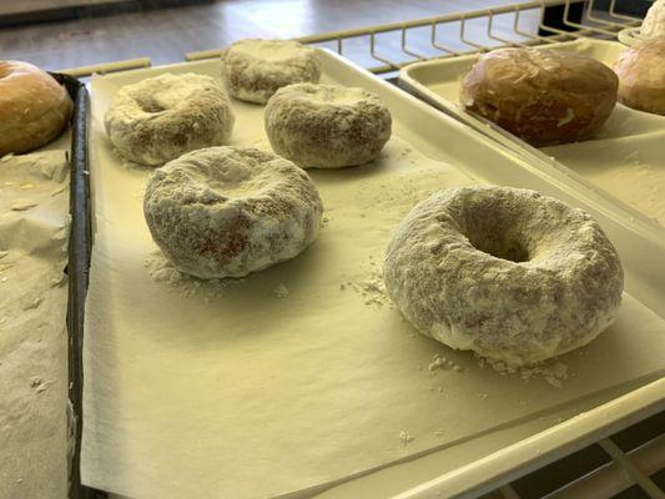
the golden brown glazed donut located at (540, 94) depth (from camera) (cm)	55
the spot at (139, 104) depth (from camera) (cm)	58
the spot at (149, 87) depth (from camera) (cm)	59
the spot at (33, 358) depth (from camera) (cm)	43
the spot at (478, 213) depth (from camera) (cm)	43
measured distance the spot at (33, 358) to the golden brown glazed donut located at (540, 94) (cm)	31
